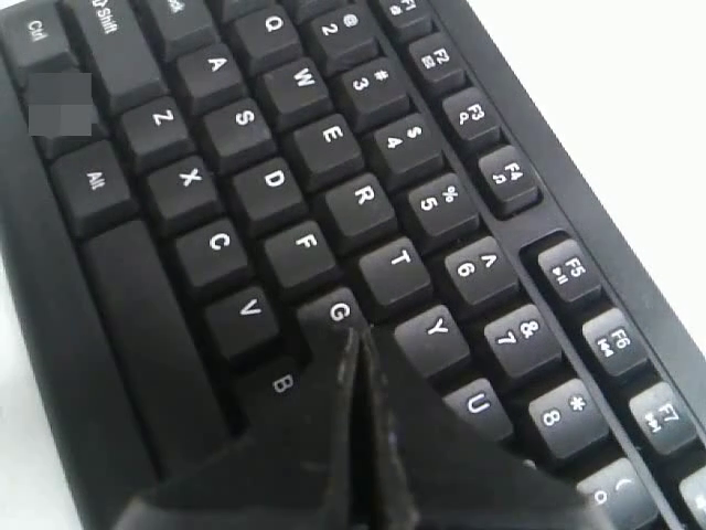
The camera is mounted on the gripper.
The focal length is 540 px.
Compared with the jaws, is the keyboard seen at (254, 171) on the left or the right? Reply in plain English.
To reach the keyboard, the hand has to go left.
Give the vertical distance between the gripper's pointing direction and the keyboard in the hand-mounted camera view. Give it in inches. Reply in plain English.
Relative to where the jaws point in the wrist view, the keyboard is 1.7 inches up.
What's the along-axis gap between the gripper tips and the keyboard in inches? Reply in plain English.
The approach-axis offset between the TCP and the keyboard is 1.4 inches.
